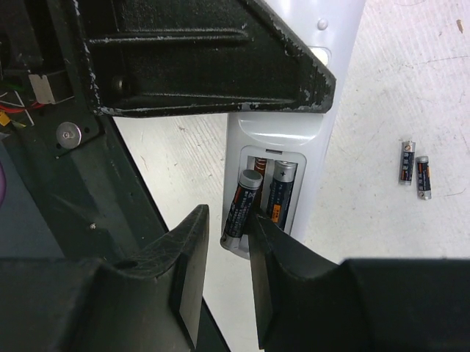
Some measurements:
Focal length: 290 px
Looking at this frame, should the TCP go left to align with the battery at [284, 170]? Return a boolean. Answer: False
